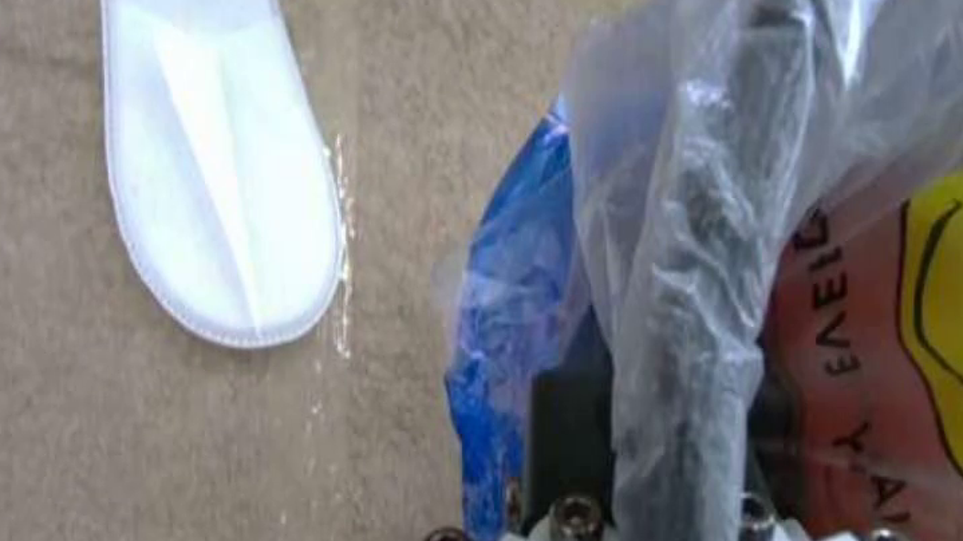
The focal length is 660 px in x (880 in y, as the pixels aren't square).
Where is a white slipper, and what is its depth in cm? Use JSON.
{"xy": [221, 182], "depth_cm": 34.0}
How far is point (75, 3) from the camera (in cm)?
33.3
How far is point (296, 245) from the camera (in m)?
0.355
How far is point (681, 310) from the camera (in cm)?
9.4
